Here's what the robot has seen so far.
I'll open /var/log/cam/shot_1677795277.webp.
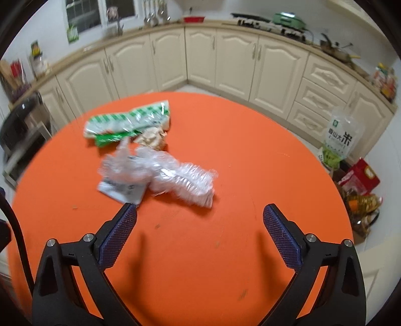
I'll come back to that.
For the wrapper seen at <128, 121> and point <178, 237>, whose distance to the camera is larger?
The wrapper seen at <128, 121>
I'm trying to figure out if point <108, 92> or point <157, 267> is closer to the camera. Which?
Point <157, 267>
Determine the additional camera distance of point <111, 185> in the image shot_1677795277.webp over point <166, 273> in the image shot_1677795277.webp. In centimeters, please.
4.6 centimetres
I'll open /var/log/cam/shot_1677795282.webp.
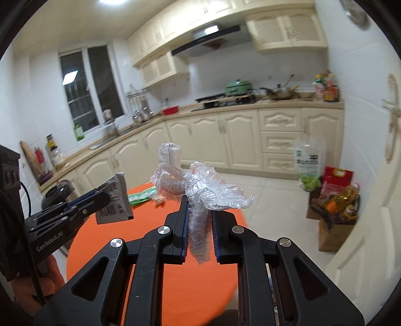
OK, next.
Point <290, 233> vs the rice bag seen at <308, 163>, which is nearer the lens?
Point <290, 233>
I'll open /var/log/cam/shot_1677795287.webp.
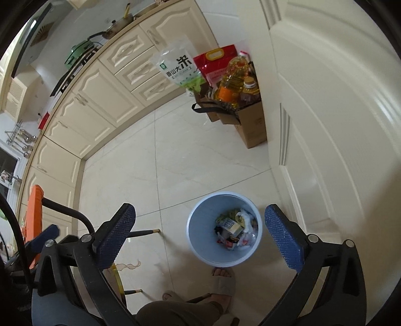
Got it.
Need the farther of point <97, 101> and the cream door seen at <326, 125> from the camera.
Point <97, 101>
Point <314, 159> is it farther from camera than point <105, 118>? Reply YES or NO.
NO
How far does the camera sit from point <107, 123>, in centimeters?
139.8 centimetres
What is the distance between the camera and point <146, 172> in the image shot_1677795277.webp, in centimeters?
14.0 centimetres
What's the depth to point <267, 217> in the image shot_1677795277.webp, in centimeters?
10.5 centimetres
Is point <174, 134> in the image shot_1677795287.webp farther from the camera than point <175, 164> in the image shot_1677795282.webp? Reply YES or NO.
YES
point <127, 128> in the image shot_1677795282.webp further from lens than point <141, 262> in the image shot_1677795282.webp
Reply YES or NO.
YES
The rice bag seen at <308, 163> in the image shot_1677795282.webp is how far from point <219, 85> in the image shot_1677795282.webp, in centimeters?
152.6 centimetres
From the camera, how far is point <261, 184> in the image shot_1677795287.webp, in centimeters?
73.1 centimetres
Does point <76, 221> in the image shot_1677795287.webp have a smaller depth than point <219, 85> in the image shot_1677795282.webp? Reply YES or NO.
YES
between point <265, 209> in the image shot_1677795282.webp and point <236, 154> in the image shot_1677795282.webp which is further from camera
Point <236, 154> in the image shot_1677795282.webp
